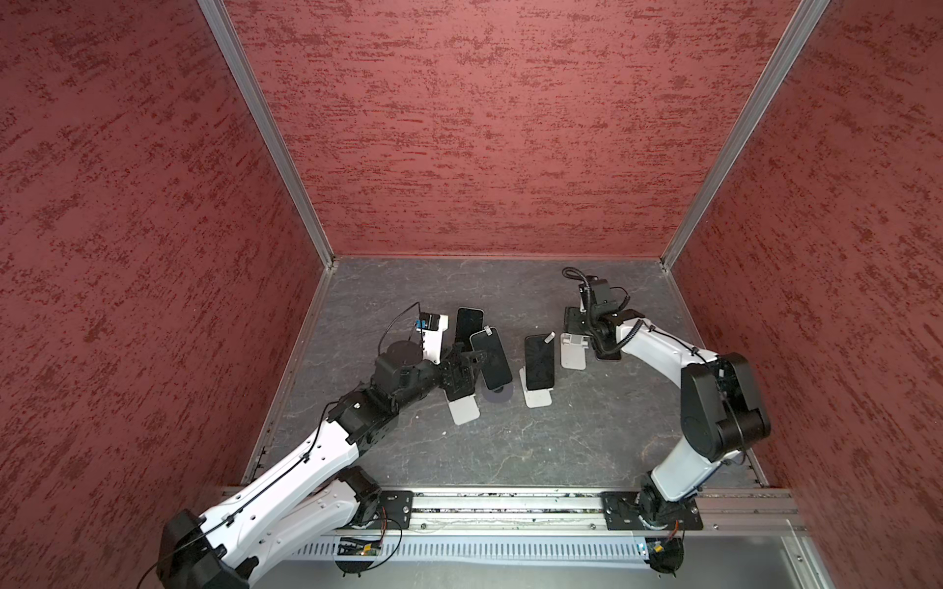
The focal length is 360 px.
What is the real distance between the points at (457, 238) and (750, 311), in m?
0.85
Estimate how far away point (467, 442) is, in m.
0.85
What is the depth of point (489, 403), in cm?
90.9
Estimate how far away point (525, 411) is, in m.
0.90
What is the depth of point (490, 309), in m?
1.10
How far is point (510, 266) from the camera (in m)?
1.22
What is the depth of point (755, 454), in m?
0.88
